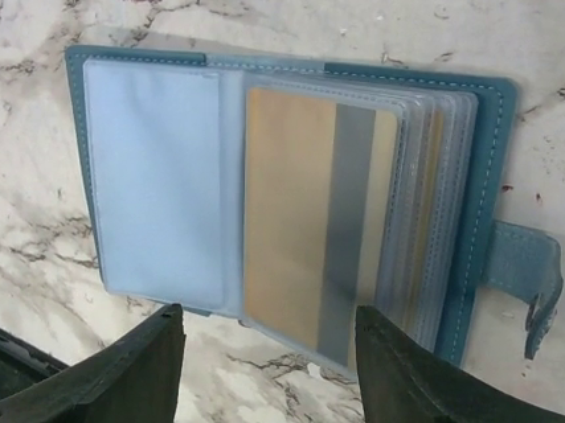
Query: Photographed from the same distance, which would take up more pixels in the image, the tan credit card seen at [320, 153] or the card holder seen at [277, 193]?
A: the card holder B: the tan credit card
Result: A
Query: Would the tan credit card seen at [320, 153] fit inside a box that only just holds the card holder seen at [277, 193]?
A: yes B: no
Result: A
